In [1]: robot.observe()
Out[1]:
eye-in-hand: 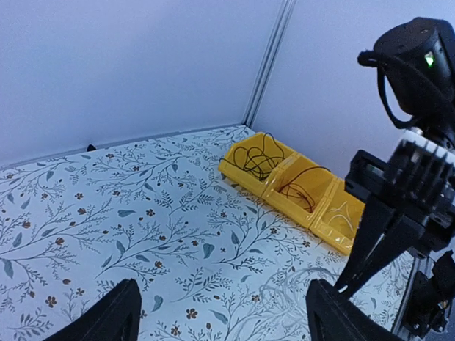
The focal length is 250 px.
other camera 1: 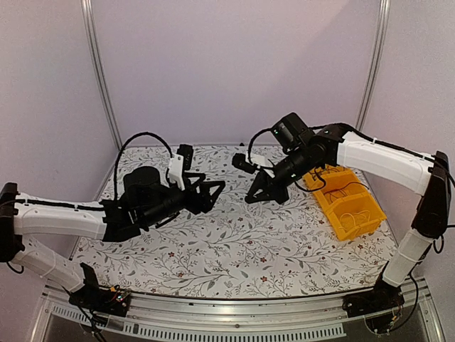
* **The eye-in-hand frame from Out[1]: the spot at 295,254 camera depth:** 0.45 m
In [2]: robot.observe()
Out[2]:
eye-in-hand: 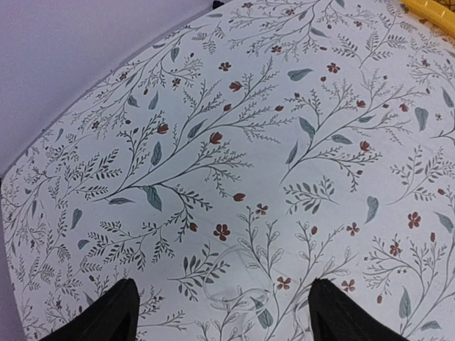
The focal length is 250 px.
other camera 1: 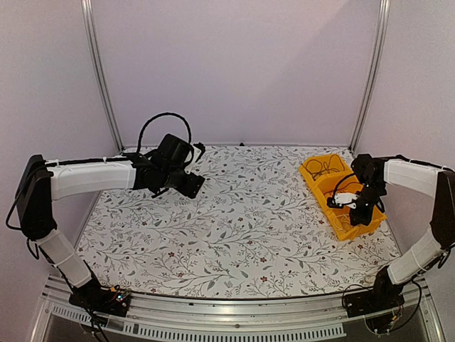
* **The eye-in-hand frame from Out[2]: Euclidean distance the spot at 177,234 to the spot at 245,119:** 0.15 m
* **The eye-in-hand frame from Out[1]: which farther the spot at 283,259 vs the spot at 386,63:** the spot at 283,259
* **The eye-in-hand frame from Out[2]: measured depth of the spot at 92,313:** 0.06 m
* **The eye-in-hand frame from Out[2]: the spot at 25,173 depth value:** 0.36 m
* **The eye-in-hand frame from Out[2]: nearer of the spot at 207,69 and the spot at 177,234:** the spot at 177,234
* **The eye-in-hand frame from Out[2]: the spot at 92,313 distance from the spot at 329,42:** 0.36 m
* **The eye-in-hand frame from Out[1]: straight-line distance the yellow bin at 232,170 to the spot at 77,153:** 0.37 m
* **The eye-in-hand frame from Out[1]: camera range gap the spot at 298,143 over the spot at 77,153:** 0.29 m
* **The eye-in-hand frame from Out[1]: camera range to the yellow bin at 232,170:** 0.55 m
